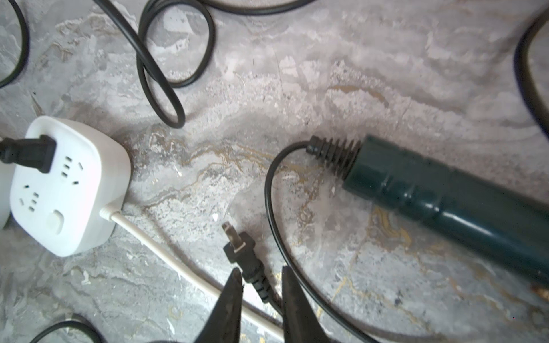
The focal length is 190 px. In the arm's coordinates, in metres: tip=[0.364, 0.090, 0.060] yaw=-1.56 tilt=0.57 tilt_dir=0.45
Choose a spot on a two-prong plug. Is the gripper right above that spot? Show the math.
Two-prong plug: pixel (244, 260)
Where the gripper would land: (280, 247)
Offset right in the image ≈ -0.023 m
Offset up in the image ≈ -0.006 m
Image right, in the arm's axes = (cos(yaw), sin(yaw)) = (cos(-1.56), sin(-1.56)) = (0.011, -1.000)
Image up, in the arm's axes = (-sin(yaw), cos(yaw)) = (1.000, 0.011)
Move = offset right × image right + offset up × image up = -0.023 × (0.011, -1.000) + (-0.006) × (1.000, 0.011) = (-0.006, 0.023) m
Goal = tip + move = (0.364, 0.090) + (-0.006, 0.023) = (0.358, 0.113) m
Distance to move = √((-0.006)² + 0.023²) = 0.024 m
Lined up (within 0.02 m)? 0.024 ≥ 0.02, so no
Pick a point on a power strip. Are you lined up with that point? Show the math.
Power strip: pixel (58, 200)
Where the gripper would land: (280, 247)
Offset right in the image ≈ -0.185 m
Offset up in the image ≈ 0.027 m
Image right, in the arm's axes = (cos(yaw), sin(yaw)) = (cos(-1.56), sin(-1.56)) = (0.011, -1.000)
Image up, in the arm's axes = (-sin(yaw), cos(yaw)) = (1.000, 0.011)
Move = offset right × image right + offset up × image up = -0.185 × (0.011, -1.000) + 0.027 × (1.000, 0.011) = (0.025, 0.185) m
Goal = tip + move = (0.364, 0.090) + (0.025, 0.185) = (0.389, 0.275) m
Distance to move = √(0.025² + 0.185²) = 0.187 m
Lined up (within 0.02 m)? 0.187 ≥ 0.02, so no
